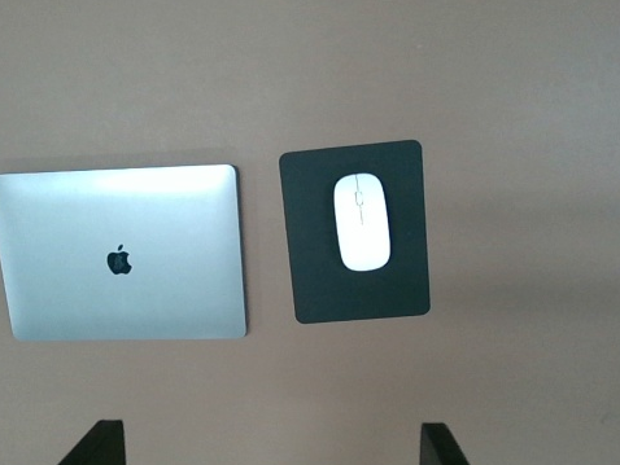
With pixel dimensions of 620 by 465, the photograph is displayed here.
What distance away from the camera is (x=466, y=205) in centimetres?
59.1

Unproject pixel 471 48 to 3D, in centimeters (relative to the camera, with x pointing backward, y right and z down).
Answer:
(-56.6, 17.8, -20.3)

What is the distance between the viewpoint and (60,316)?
2.060 ft

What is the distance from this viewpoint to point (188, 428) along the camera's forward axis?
64.9 centimetres

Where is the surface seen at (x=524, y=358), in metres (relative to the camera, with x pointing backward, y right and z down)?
(-0.614, 0.265, 0.156)

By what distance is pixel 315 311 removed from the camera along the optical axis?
2.027ft

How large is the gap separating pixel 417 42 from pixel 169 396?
0.528 m

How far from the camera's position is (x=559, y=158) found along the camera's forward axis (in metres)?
0.578

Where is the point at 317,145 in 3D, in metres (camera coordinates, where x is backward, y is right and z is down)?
(-0.589, 0.008, -0.100)

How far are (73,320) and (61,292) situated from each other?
0.039 metres

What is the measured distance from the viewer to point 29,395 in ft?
2.144

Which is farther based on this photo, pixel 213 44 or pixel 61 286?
pixel 61 286

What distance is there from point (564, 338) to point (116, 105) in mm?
606

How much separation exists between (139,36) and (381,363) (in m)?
0.483

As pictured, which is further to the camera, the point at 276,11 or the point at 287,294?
the point at 287,294

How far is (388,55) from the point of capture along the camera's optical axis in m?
0.570

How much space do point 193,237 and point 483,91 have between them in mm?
372

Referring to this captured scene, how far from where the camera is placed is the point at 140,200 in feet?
1.966

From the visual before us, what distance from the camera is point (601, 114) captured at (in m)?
0.569

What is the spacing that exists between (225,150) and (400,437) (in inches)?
16.65

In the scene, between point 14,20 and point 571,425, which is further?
point 571,425
